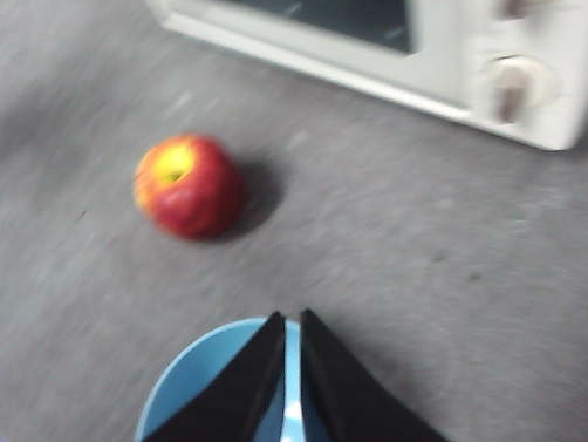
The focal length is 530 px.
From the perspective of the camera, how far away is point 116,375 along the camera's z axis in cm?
35.2

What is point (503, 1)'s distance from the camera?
243mm

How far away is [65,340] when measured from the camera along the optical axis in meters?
0.374

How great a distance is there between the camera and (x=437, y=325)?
0.320m

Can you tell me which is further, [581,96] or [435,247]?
[435,247]

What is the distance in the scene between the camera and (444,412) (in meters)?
0.296

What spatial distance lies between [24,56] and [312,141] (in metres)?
0.357

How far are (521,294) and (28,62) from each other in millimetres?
524

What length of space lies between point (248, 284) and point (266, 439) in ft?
0.898

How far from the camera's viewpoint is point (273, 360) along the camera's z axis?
9.7 cm

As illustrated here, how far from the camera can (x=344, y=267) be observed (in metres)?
0.352

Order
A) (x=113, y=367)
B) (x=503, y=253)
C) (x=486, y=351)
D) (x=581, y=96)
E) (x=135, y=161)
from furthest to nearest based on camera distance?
(x=135, y=161)
(x=113, y=367)
(x=503, y=253)
(x=486, y=351)
(x=581, y=96)

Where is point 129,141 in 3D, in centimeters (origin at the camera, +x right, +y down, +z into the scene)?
(-14.4, -7.0, 46.0)

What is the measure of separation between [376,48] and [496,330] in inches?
7.71

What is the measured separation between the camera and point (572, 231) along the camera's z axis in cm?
32.9

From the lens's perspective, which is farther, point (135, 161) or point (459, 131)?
point (135, 161)

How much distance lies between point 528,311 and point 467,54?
154 millimetres

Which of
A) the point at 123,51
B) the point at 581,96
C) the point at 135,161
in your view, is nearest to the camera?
the point at 581,96

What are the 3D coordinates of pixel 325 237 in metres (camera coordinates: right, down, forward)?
(0.022, 0.011, 0.367)

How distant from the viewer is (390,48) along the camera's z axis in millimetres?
348

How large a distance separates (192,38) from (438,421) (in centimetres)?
40.5

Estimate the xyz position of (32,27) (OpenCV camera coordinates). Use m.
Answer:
(-0.294, -0.218, 0.587)
